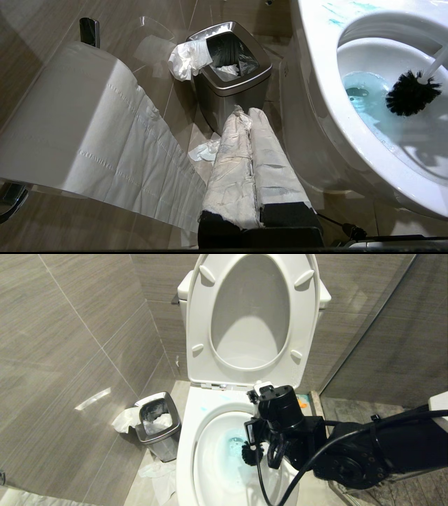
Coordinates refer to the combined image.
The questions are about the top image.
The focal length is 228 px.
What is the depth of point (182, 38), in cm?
63.1
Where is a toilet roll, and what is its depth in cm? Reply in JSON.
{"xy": [70, 115], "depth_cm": 14.9}
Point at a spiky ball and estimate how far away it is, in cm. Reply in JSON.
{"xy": [411, 92], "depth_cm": 50.2}
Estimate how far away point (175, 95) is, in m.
0.619
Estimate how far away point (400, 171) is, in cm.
32.5
